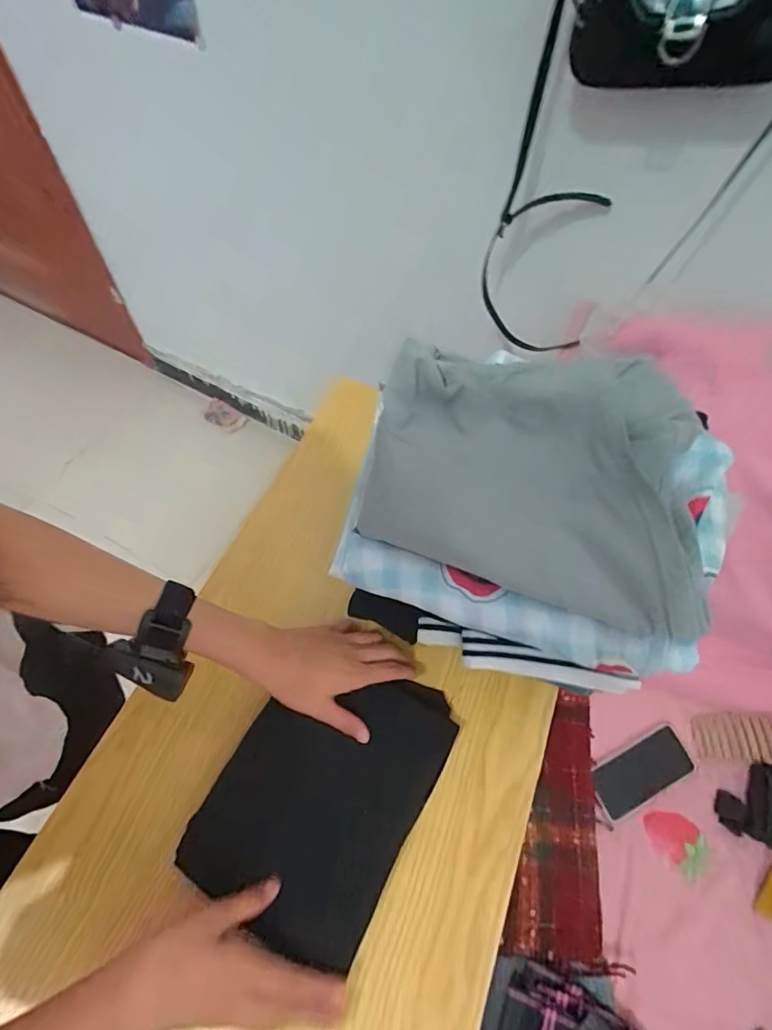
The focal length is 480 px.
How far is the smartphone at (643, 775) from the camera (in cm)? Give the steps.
Opposite edges: (597, 804), (685, 748)
Real size across the line of sight ~ 16.1 cm
Size in pixels = sqrt((685 - 597)**2 + (804 - 748)**2) = 104 px
Depth = focal length * real size / size in pixels = 480 * 16.1 / 104 = 74.3 cm
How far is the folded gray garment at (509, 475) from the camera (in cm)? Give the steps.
Opposite edges: (355, 524), (693, 524)
Real size across the line of sight ~ 26.1 cm
Size in pixels = 693 - 355 = 338 px
Depth = focal length * real size / size in pixels = 480 * 26.1 / 338 = 37.1 cm
